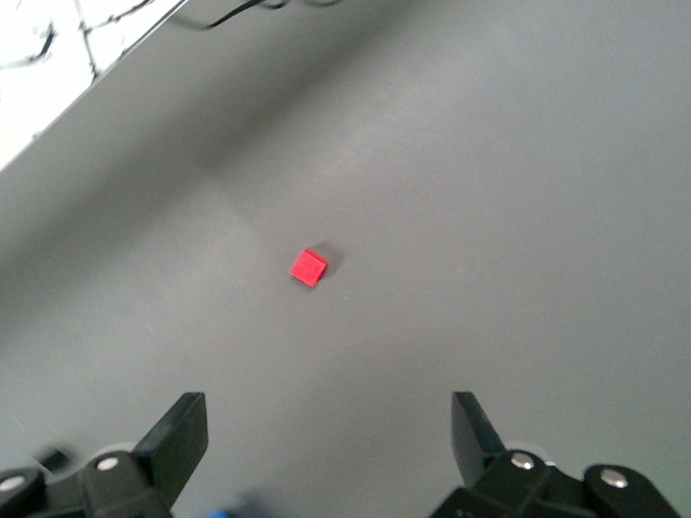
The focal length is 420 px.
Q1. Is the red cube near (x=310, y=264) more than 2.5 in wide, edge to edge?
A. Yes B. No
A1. B

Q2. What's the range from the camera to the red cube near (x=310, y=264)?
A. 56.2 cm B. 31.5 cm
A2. A

